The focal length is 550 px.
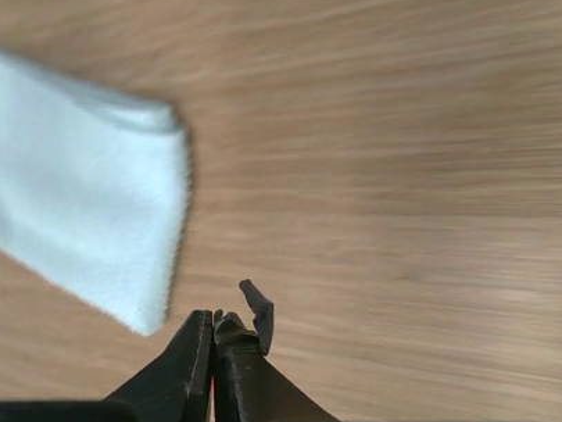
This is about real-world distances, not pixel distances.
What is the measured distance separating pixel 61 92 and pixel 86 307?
0.437 ft

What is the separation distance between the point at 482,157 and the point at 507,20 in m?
0.045

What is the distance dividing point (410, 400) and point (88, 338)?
8.12 inches

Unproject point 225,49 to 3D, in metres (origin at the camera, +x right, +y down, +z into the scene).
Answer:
(-0.025, -0.069, 0.240)

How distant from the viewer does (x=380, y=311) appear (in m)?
0.237

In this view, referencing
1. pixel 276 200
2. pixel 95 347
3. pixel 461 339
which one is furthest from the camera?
pixel 95 347

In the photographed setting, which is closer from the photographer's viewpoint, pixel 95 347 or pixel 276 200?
pixel 276 200

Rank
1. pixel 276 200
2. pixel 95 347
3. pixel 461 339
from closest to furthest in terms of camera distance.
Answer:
pixel 461 339
pixel 276 200
pixel 95 347

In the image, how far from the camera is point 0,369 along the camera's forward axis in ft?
1.320

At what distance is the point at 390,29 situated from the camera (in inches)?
8.14

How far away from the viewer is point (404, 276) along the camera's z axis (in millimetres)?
228

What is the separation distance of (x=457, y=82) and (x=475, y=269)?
0.229ft

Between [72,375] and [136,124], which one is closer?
[136,124]

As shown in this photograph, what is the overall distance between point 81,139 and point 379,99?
15.9cm

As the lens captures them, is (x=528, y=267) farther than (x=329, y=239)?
No

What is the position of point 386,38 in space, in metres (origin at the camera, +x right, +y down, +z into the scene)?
(0.038, -0.062, 0.208)

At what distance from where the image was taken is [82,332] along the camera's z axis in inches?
13.36

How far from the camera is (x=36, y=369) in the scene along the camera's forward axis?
1.237ft

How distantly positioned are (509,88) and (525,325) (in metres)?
0.087

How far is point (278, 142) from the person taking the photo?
0.785 feet

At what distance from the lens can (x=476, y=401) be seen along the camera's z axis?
0.227m

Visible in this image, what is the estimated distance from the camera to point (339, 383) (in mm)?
256

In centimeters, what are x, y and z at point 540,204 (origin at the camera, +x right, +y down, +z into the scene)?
(8.9, -0.2, 19.9)
